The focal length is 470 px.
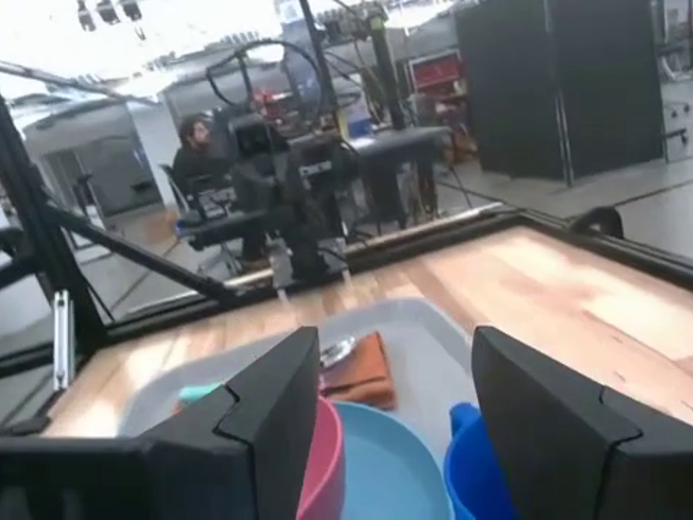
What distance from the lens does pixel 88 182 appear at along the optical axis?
12.688ft

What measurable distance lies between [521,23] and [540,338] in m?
4.246

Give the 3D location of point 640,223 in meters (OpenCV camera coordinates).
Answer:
(1.929, -0.241, 3.050)

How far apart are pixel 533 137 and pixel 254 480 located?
4.641m

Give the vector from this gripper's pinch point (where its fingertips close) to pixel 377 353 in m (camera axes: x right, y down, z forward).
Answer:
(0.019, 0.073, 0.359)

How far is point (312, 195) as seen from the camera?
629 mm

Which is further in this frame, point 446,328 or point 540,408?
point 446,328

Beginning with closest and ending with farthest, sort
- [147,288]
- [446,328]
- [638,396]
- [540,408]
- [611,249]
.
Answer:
[540,408] → [638,396] → [446,328] → [611,249] → [147,288]

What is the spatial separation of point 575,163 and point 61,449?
4.607 m

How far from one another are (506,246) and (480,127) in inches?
172.47

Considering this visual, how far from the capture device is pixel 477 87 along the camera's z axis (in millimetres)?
4605

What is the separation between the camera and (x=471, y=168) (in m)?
5.038

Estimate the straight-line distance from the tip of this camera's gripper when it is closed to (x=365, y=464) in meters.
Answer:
0.262

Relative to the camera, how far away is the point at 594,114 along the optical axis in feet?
12.968

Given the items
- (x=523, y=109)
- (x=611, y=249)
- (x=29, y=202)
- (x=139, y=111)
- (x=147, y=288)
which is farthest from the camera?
(x=523, y=109)

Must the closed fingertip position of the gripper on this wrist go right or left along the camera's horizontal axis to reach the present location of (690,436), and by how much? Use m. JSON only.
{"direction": "right", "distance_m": 0.032}

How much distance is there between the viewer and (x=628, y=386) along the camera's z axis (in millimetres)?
360

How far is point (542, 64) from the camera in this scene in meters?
3.896

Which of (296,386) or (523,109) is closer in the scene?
(296,386)

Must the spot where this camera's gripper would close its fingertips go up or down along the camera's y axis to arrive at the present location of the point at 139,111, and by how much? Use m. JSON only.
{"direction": "up", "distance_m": 1.177}

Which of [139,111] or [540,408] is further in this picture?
[139,111]

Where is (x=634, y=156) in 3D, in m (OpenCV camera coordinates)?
(2.525, -0.904, 4.074)

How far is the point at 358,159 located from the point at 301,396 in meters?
0.548

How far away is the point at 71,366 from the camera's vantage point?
2.228ft

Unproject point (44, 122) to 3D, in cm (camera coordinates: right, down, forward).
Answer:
(-236.8, -107.9, 369.7)

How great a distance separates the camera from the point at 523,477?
0.082 metres

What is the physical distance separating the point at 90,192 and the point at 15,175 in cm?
363.7
